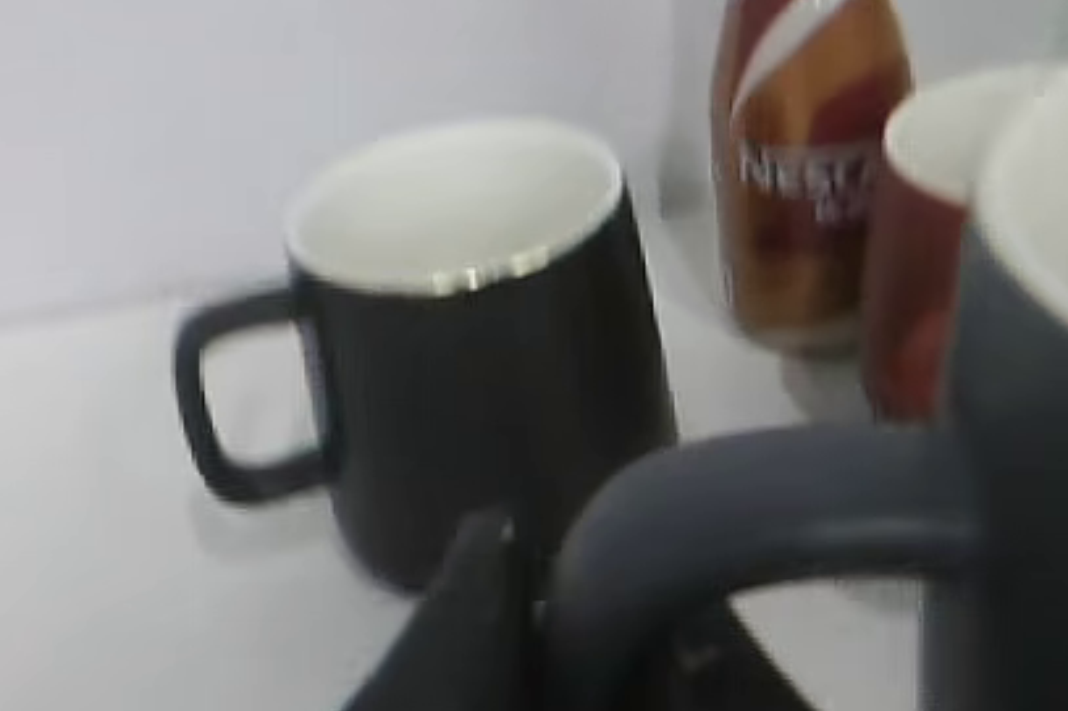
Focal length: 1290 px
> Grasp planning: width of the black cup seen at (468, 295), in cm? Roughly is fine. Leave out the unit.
11
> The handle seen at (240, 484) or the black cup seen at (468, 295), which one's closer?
black cup
